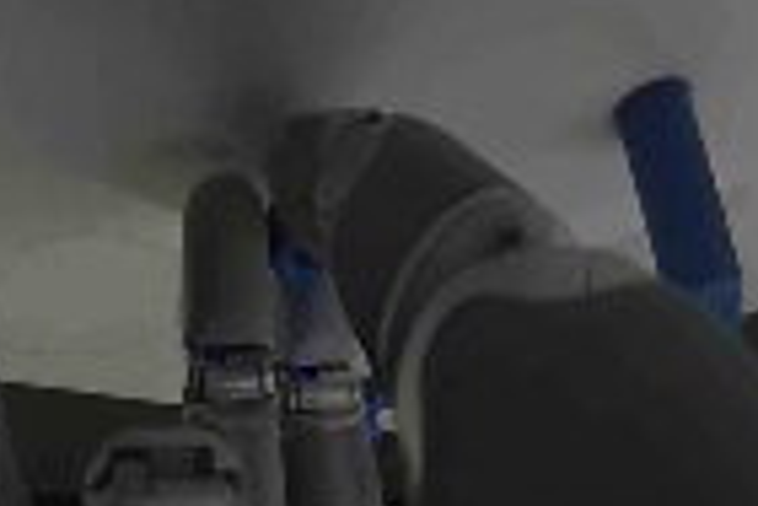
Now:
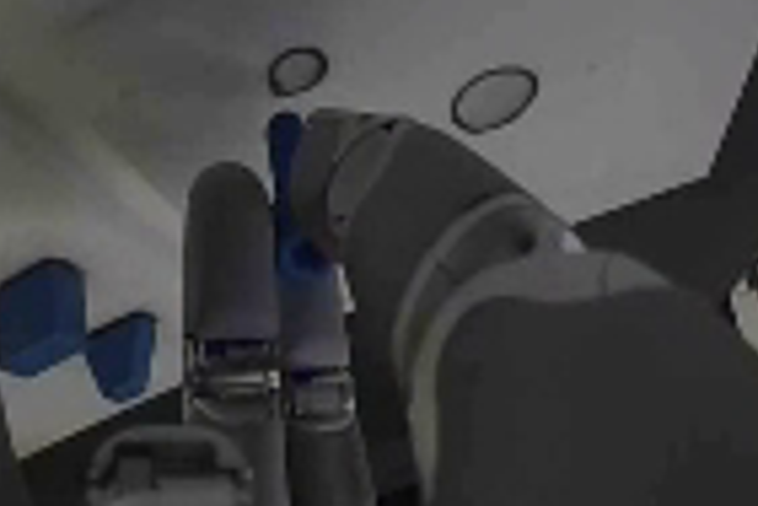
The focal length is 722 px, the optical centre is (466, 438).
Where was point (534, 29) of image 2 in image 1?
out of view
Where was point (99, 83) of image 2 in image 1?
out of view
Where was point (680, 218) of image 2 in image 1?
out of view
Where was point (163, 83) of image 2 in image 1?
out of view
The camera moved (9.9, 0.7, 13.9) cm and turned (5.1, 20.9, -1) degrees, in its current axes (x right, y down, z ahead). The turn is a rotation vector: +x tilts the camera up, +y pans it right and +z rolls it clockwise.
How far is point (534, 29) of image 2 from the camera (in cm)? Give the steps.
Same point in image 1: out of view, so can't triangulate
Estimated depth ≈ 14.7 cm
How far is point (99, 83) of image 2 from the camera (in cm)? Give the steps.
Same point in image 1: out of view, so can't triangulate
Estimated depth ≈ 11.8 cm
